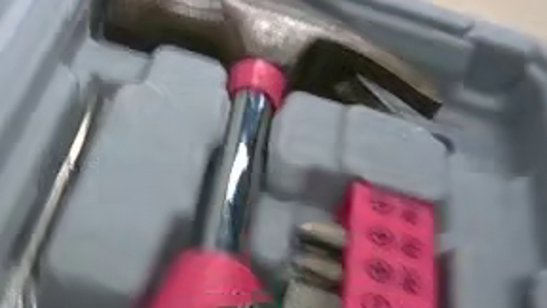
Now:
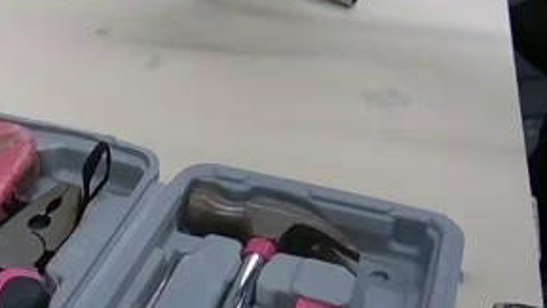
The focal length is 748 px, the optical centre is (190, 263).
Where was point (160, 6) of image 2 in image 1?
out of view
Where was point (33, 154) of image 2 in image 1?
out of view
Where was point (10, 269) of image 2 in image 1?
out of view
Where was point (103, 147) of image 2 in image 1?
out of view
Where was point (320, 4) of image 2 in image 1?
out of view
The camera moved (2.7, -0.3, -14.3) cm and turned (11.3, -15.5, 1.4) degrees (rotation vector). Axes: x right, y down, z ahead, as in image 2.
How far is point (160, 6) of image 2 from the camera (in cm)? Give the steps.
Same point in image 1: out of view, so can't triangulate
Depth by eye ≈ 49.5 cm
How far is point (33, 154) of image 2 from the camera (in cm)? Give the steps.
Same point in image 1: out of view, so can't triangulate
Depth by eye ≈ 33.1 cm
